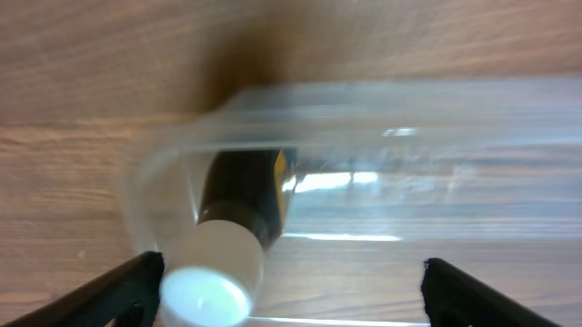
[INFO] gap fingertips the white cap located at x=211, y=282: 0.025m
